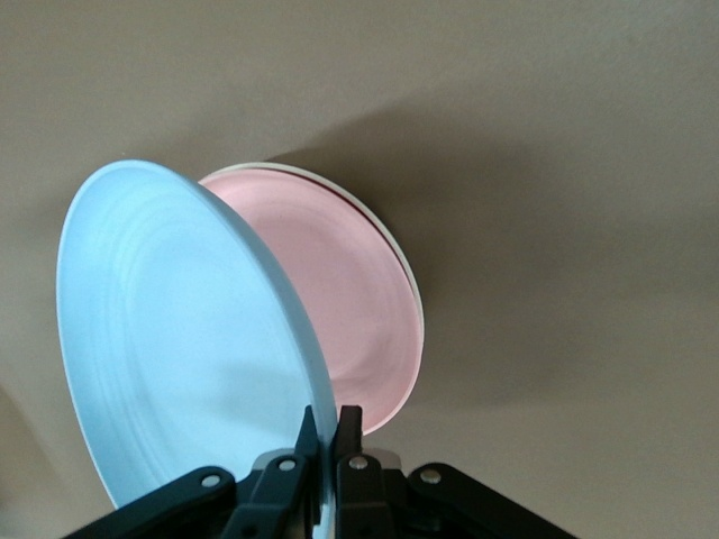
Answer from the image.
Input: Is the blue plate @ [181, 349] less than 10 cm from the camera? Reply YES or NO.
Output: NO
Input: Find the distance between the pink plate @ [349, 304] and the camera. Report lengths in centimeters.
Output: Looks like 27.1 cm.
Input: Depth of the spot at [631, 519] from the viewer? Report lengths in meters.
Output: 0.279 m.
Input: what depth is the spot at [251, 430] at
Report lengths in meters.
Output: 0.195 m.
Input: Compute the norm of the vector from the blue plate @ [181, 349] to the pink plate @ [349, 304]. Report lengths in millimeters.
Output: Best guess: 103 mm.
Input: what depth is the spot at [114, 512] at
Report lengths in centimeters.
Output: Roughly 9.7 cm.
